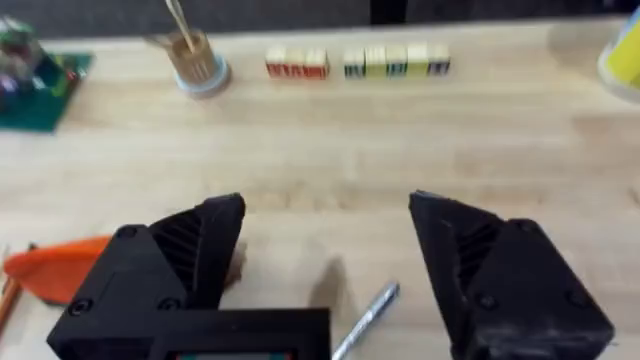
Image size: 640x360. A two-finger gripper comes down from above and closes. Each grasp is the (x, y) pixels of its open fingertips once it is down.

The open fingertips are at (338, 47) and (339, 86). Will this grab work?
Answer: No

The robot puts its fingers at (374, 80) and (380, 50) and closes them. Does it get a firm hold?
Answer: Yes

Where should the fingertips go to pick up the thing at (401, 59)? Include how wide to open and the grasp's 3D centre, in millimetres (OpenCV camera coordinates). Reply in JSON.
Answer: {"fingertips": [[374, 46], [376, 85]], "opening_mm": 77, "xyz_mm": [76, -163, 545]}

